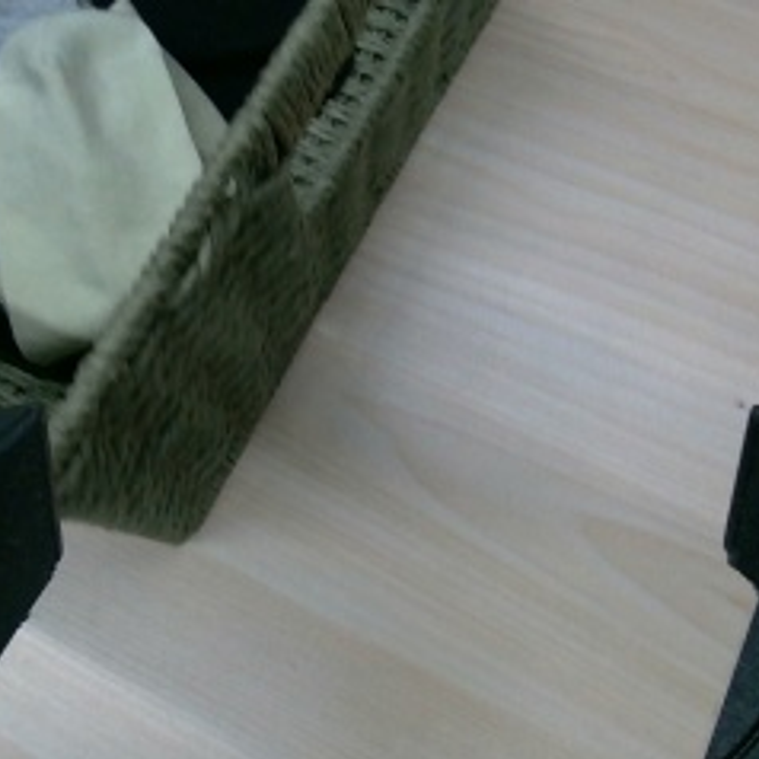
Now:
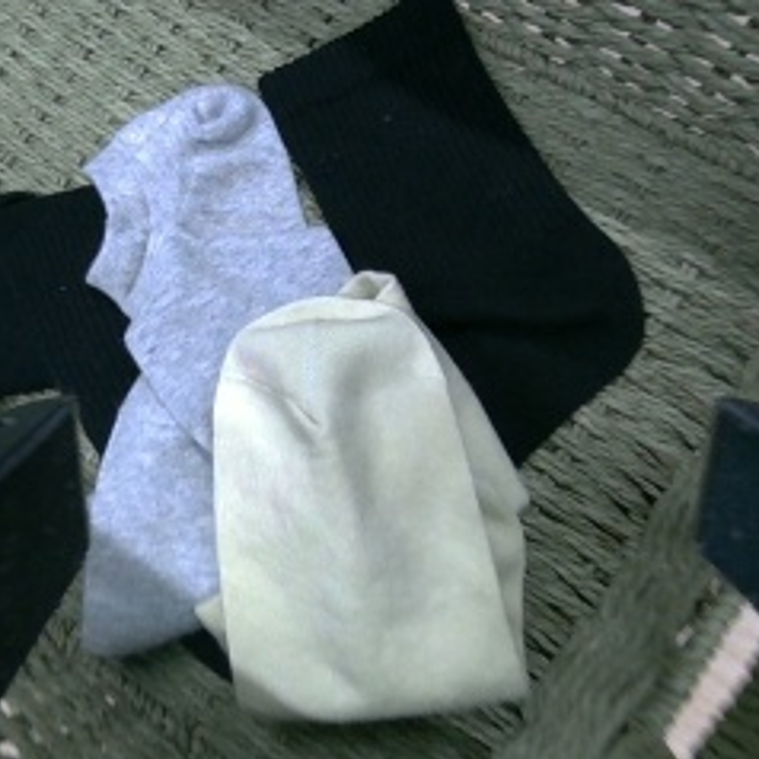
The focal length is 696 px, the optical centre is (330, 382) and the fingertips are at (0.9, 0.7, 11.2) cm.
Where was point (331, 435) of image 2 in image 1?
[65, 87]
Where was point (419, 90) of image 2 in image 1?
out of view
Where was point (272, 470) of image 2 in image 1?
[25, 130]
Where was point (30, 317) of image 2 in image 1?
out of view
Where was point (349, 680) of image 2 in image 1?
[98, 289]
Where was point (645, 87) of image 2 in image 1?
out of view
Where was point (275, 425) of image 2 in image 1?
[26, 96]
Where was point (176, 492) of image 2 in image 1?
out of view
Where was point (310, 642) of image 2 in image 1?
[66, 264]
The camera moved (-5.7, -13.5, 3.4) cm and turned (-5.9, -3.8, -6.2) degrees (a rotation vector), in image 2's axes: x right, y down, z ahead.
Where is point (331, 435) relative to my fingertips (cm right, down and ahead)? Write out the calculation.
Match in image 1: (65, 87)
Lens distortion: small
With the camera's turn undone = (65, 87) rotated by (5.9, 3.8, 6.2) degrees = (142, -20)
Shift in y = -20 - 435 = -455 px
Pixels from centre = -20 - 382 = -402 px
Depth = (focal length * move down - pixels from centre * move ahead) / shift = (696 * (-13.5) - (-402) * 3.4) / (-455) = (-9396 - (-1366.8)) / (-455) = -8029.2 / (-455) = 17.6 cm
Right of the camera = (x - centre x) * depth / focal length = (331 - 330) * 17.6 / 696 = 0.0 cm
Down from the camera = (y - centre y) * depth / focal length = (435 - 382) * 17.6 / 696 = 1.3 cm
From the fingertips = (right, down, depth) - fingertips = (0.0, 1.3, 17.6) - (0.9, 0.7, 11.2) = (-0.9, 0.6, 6.4) cm
Between the fingers? no
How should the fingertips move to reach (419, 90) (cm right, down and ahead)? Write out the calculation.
Match in image 1: out of view, so can't triangulate
Depth ~ 23.7 cm
Right of the camera = (x - centre x) * depth / focal length = (419 - 330) * 23.7 / 696 = 3.0 cm
Down from the camera = (y - centre y) * depth / focal length = (90 - 382) * 23.7 / 696 = -9.9 cm
From the fingertips = (right, down, depth) - fingertips = (3.0, -9.9, 23.7) - (0.9, 0.7, 11.2) = (2.1, -10.6, 12.5) cm
Between the fingers? no
